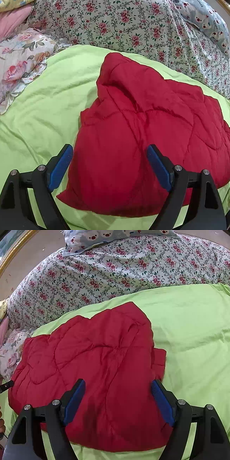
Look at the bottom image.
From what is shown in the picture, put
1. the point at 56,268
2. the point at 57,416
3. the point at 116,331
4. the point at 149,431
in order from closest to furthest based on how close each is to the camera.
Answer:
1. the point at 57,416
2. the point at 149,431
3. the point at 116,331
4. the point at 56,268

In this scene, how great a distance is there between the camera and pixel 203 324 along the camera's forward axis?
244 millimetres

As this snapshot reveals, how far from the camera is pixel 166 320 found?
1.014 ft

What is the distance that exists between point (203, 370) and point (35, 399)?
0.365 metres

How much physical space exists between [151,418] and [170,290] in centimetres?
49.8

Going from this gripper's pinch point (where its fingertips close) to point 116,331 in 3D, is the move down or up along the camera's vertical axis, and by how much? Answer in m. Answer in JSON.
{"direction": "up", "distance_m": 0.070}

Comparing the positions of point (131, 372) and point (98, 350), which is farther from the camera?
point (98, 350)

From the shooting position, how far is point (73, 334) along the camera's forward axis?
0.801 ft

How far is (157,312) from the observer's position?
1.135 ft

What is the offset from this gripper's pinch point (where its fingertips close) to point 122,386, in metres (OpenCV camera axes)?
(0.006, 0.012, 0.011)

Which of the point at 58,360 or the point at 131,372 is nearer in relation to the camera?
the point at 131,372

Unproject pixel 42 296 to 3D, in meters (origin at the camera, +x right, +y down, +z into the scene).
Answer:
(-0.394, -0.271, 0.452)

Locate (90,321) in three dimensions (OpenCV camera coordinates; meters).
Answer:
(-0.059, -0.058, 0.260)

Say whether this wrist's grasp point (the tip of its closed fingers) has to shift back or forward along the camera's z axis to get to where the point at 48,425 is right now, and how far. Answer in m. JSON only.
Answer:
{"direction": "back", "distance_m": 0.082}

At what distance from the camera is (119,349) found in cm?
18.9

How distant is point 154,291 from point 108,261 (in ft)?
0.823

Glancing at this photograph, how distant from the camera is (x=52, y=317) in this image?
555mm

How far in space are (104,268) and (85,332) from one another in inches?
13.60

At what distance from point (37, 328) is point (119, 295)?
57.9 cm

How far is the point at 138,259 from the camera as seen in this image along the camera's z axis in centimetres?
37.4

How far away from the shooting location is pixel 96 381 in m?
0.158

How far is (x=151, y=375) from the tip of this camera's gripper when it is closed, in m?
0.045

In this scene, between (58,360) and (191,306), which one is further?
(191,306)

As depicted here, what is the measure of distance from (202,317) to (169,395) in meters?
0.332

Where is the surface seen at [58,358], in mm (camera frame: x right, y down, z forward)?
(-120, 27, 209)

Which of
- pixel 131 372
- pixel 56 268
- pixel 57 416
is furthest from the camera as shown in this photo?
pixel 56 268

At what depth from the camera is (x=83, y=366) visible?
18.1 cm
